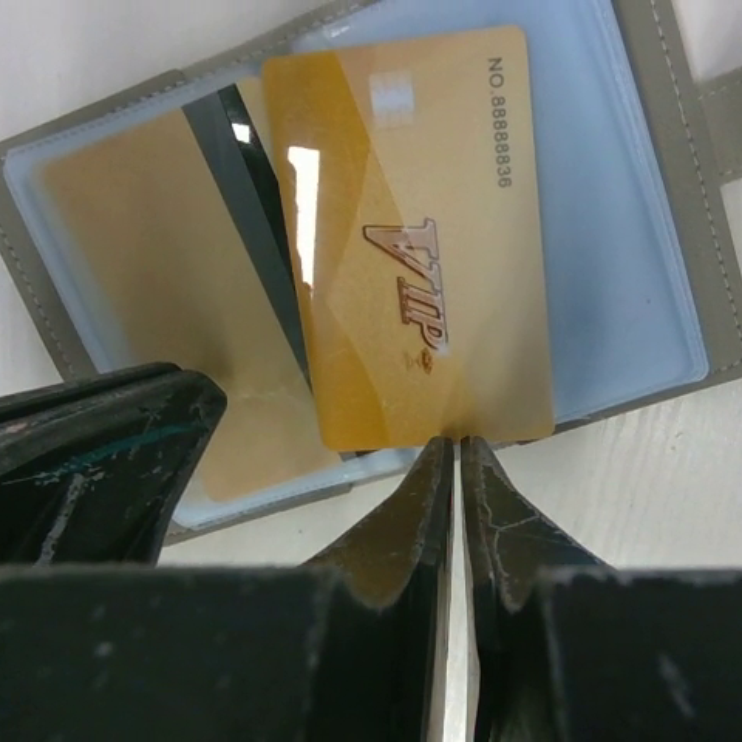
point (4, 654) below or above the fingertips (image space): Below.
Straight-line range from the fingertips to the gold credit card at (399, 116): 7.1 centimetres.
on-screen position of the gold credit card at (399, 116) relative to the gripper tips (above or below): Above.
